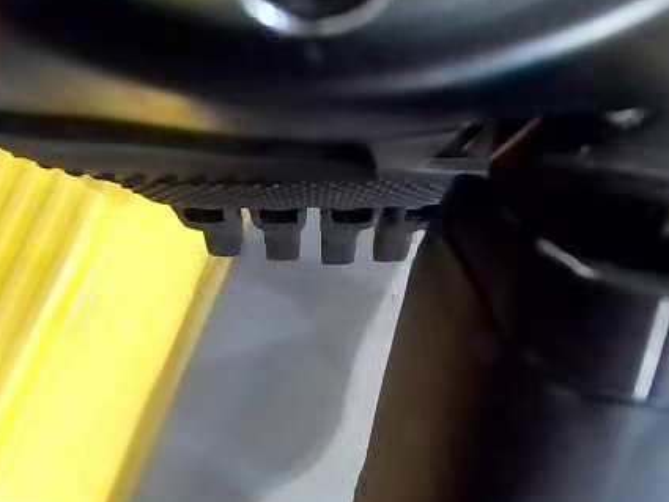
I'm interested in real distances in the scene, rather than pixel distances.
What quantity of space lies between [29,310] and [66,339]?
0.018 metres

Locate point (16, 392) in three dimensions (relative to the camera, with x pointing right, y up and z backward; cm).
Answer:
(-11.0, -4.9, -15.4)

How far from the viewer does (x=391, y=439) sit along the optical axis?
6.3cm

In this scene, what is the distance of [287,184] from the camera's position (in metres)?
0.071

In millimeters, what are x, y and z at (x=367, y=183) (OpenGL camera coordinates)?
(5, 10, -70)

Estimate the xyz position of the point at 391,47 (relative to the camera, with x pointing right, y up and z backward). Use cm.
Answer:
(0.5, 1.9, -4.8)

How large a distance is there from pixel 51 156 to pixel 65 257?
4.66 inches

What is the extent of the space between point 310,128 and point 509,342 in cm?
3.1

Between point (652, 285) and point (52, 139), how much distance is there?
66 mm

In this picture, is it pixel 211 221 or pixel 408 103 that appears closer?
pixel 408 103

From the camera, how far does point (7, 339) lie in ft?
0.516

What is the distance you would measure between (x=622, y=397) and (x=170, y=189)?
6.7 cm

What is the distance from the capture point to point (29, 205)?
16.5cm

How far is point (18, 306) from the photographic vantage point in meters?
0.160

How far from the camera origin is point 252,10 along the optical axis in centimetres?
4.7

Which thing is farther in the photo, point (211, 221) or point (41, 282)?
point (41, 282)

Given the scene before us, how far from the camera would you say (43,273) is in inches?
6.39

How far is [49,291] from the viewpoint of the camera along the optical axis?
16.1 centimetres

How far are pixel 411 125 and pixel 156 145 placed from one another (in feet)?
0.100

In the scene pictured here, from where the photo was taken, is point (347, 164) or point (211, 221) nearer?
point (347, 164)

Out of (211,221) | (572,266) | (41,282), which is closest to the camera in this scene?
(572,266)

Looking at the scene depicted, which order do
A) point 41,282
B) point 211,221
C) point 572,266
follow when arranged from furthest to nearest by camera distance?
point 41,282
point 211,221
point 572,266

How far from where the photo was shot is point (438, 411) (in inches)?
2.13
